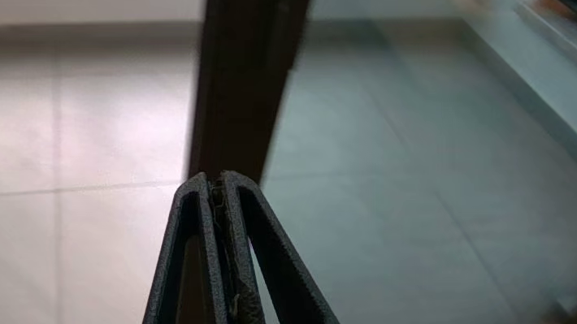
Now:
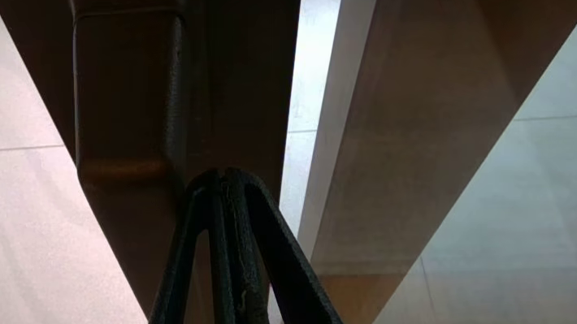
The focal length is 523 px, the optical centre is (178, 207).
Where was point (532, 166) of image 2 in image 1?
[355, 202]
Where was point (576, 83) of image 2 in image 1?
[378, 145]
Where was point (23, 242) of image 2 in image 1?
out of view
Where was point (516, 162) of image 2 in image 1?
[344, 201]
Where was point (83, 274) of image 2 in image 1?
out of view
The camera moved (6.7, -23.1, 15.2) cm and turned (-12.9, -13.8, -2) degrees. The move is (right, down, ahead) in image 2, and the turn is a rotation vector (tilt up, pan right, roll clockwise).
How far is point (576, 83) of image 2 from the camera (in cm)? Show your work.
Match in image 1: (378, 145)
Lens distortion: too large to triangulate
Depth by eye ~ 134.8 cm
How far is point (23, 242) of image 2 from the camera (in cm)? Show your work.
Match in image 1: out of view, so can't triangulate
Depth by eye ~ 131.2 cm
